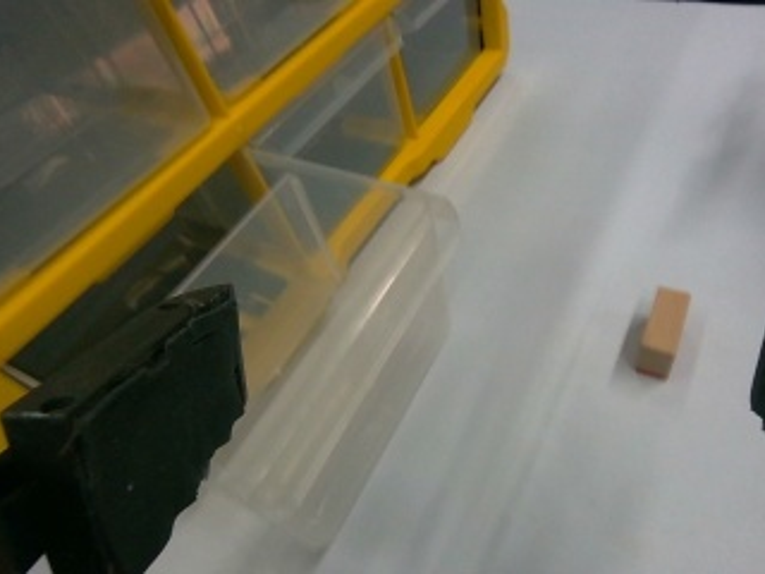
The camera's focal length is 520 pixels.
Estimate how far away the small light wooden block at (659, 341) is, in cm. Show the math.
Real size ~ 4.0 cm
Edge pixels: (651, 373), (674, 290)
Size in pixels = sqrt((674 - 651)**2 + (373 - 290)**2) = 86 px
Depth = focal length * real size / size in pixels = 520 * 4.0 / 86 = 24.2 cm
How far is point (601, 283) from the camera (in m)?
0.281
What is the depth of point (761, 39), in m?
0.403
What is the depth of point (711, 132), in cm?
34.4
